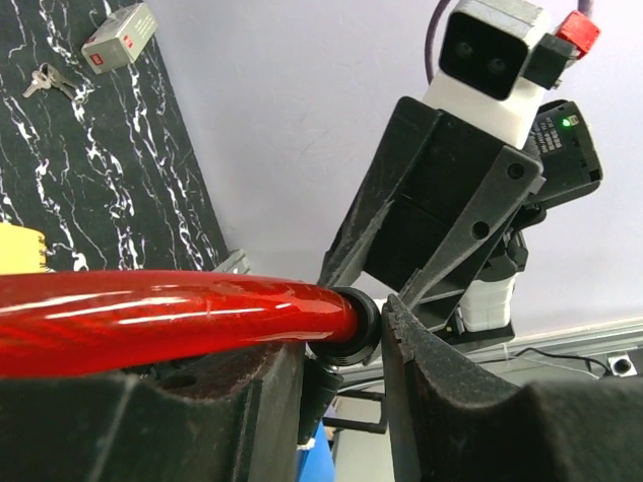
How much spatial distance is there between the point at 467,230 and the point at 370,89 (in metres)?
0.575

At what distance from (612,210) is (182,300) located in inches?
32.00

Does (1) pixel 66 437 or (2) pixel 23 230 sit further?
(2) pixel 23 230

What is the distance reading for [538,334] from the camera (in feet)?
2.608

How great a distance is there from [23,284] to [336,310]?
0.214 ft

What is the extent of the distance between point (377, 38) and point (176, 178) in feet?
1.279

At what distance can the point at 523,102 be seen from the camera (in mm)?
219

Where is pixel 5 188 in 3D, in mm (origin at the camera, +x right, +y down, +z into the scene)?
(-287, -48, 415)

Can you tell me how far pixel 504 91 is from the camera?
0.215 metres

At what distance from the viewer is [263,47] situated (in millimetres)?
736

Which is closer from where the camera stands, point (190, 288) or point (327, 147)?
point (190, 288)

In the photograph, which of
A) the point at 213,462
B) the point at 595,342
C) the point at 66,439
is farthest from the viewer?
the point at 595,342

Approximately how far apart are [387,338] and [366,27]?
0.698 metres

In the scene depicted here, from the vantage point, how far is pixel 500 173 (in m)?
0.206

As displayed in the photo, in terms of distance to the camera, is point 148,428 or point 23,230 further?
point 23,230

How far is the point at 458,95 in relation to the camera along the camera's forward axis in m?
0.230

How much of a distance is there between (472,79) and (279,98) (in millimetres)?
575

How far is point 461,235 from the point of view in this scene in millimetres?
203

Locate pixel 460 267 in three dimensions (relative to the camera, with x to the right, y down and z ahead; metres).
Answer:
(0.073, 0.014, 0.224)

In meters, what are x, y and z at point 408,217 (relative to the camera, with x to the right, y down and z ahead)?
(0.048, -0.013, 0.239)

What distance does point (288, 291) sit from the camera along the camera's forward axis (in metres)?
0.092

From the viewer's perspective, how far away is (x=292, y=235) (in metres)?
0.828

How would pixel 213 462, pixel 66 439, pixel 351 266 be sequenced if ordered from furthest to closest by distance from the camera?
pixel 351 266
pixel 213 462
pixel 66 439
